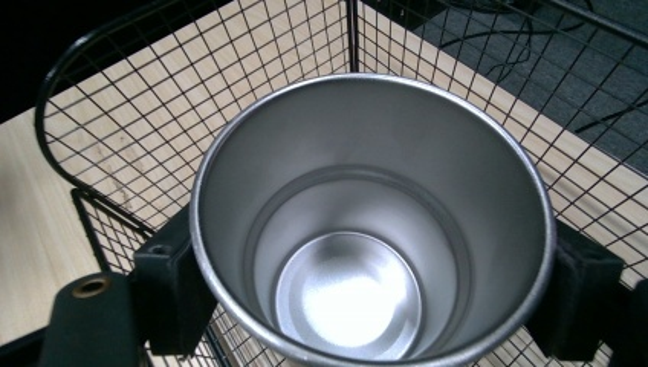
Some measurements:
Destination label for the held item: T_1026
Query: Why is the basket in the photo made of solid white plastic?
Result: The basket is in fact made of black wire mesh.
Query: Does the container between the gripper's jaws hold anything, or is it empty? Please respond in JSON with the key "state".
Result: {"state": "empty"}
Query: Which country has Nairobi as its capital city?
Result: Kenya
Query: If I drew a straight line from the surface at (101, 318) to the surface at (243, 289), how long would it be? Roughly is fine. Reply in plain English.
Result: In the real scene, the surface at (101, 318) and the surface at (243, 289) are separated by 4 cm, point to point.
Query: Along the camera's viewing axis, how much farther is the surface at (367, 318) than the surface at (243, 289)? Roughly is fine. Reply in plain English.
Result: Subtracting the depth of the surface at (243, 289) from that of the surface at (367, 318) gives 2 cm.
Query: The surface at (309, 179) and the metal cup located at (370, 230): distance? Roughly is fine. Reply in plain English.
Result: The segment joining the surface at (309, 179) and the metal cup located at (370, 230) has a length of 3 cm.
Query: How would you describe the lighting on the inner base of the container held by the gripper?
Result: Bright, with a strong reflected glare.
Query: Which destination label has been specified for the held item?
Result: T_1026
